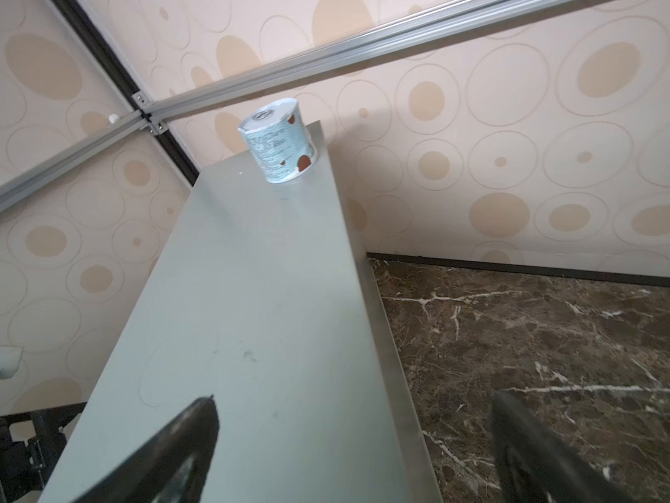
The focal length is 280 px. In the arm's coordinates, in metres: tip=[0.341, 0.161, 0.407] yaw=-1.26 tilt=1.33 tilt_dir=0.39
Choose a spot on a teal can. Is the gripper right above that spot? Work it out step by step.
Teal can: at (281, 146)
Going straight down, the gripper lands at: (382, 453)
Error right in the picture: about -0.079 m
Error up in the picture: about 0.267 m
Picture right, in the arm's axes = (cos(yaw), sin(yaw)) = (cos(-1.26), sin(-1.26)) = (0.306, -0.952)
Picture up, in the arm's axes = (-sin(yaw), cos(yaw)) = (0.952, 0.306)
Move = error right * picture right + error up * picture up = -0.079 * (0.306, -0.952) + 0.267 * (0.952, 0.306) = (0.230, 0.157) m
New position = tip + move = (0.341, 0.161) + (0.230, 0.157) = (0.571, 0.318) m
Length of the move = sqrt(0.230^2 + 0.157^2) = 0.278 m
Lined up (within 0.02 m)? 0.278 >= 0.02, so no
